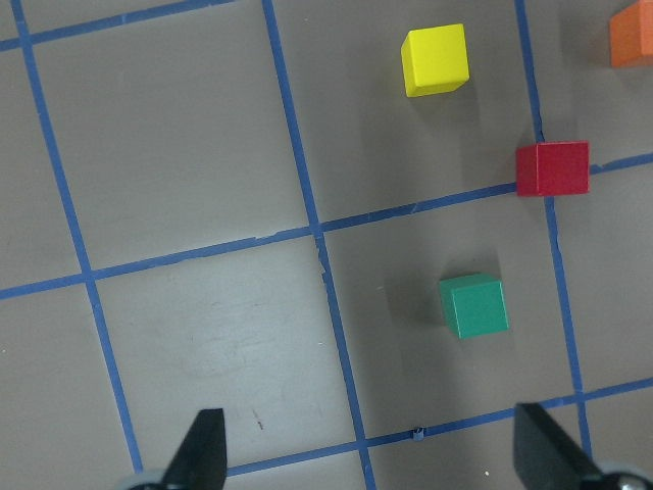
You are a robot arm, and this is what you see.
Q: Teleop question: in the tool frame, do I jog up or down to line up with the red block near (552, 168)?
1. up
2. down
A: 1
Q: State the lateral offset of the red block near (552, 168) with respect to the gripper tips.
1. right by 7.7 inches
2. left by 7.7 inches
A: 1
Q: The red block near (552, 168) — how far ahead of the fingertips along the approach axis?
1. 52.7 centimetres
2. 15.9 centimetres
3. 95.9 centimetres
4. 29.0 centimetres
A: 4
